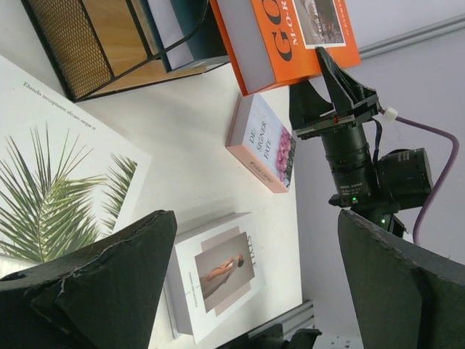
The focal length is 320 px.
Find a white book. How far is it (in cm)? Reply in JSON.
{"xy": [46, 172], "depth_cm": 32.7}
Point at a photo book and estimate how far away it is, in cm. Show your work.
Location: (213, 275)
Edge pixels: (203, 226), (223, 321)
Apparent size = sqrt((223 - 203)^2 + (321 - 226)^2) = 97 px
Real size: about 16.2 cm
Distance = focal length * real size / apparent size = 320 * 16.2 / 97 = 53.4 cm
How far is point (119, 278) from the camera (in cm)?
9.2
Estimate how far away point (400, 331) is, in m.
0.08
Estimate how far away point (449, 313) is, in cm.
6.1
